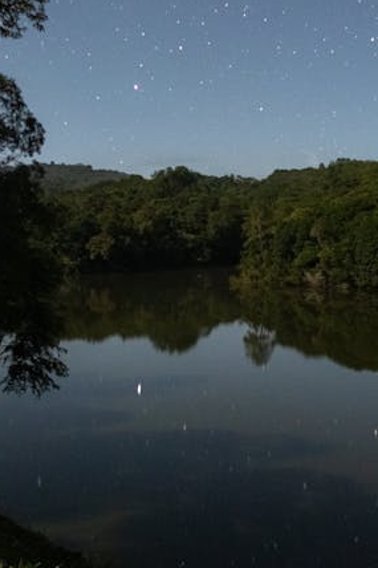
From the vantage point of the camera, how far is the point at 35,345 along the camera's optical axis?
22.2 m

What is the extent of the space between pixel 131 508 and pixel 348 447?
9.88 m

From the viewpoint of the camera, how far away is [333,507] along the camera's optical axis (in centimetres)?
1933

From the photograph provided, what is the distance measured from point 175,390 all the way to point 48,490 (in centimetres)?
1480

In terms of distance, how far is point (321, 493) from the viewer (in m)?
20.5

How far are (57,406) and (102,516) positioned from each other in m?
13.1

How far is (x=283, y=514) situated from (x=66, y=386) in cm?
1904

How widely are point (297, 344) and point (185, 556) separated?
110 ft

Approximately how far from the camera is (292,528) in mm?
17720

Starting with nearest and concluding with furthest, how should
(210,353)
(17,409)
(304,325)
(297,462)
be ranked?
1. (297,462)
2. (17,409)
3. (210,353)
4. (304,325)

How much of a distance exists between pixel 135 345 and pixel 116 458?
2517 centimetres

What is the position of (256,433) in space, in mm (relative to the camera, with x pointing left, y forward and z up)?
(-2874, 26619, -6255)

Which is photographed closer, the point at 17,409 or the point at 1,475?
the point at 1,475

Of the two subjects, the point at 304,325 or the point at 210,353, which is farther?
the point at 304,325

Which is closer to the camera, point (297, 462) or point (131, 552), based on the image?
point (131, 552)

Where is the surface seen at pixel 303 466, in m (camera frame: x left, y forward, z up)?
(-4.15, 22.88, -6.57)

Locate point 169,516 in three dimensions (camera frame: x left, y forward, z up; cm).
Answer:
(55, 1833, -663)

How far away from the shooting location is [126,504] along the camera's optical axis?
63.1 feet

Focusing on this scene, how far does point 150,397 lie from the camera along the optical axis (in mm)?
33005

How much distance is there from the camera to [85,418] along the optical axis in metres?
28.9

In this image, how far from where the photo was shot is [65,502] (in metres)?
19.3

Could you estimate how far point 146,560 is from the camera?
15650mm

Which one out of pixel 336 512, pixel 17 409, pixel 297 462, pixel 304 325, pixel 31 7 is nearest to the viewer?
pixel 31 7
